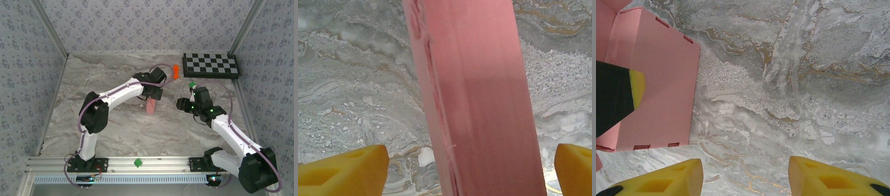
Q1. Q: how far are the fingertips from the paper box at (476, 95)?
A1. The distance from the fingertips to the paper box at (476, 95) is 3.3 centimetres.

